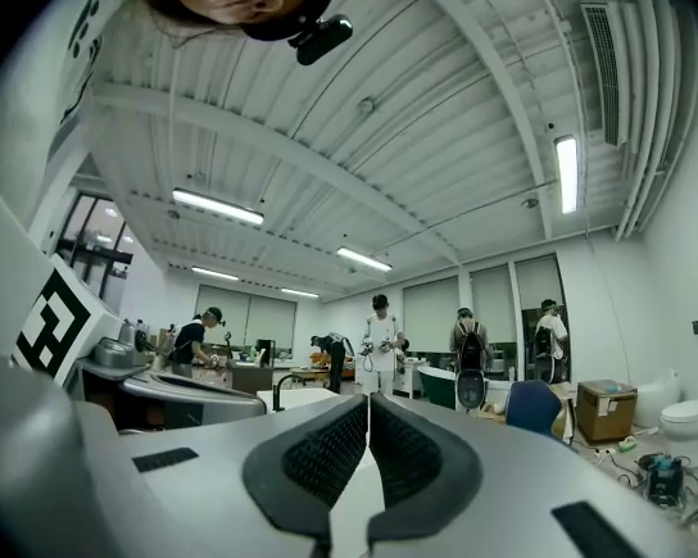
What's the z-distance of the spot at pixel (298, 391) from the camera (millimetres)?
1851 mm

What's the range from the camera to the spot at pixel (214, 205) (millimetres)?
2169 mm

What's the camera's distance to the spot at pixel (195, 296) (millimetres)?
4980 mm

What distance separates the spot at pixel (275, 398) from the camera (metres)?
1.206 m

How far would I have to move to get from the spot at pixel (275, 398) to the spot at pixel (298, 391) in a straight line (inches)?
28.9 in

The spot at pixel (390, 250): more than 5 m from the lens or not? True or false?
False

